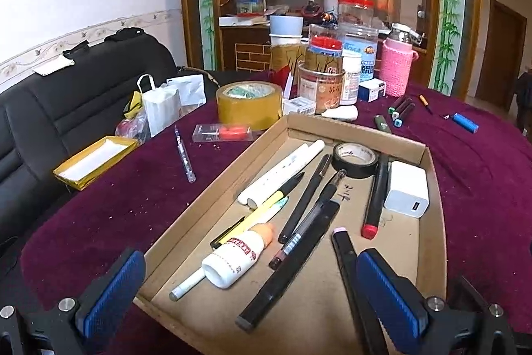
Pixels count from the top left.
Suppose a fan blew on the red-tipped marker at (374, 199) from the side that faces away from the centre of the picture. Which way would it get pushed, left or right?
left
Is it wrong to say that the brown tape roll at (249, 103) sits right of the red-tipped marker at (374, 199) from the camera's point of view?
yes
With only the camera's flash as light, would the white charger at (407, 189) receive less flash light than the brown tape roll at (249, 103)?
no
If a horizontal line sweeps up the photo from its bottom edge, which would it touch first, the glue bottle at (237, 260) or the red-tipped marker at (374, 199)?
the glue bottle
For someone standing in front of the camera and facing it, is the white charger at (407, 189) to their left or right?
left
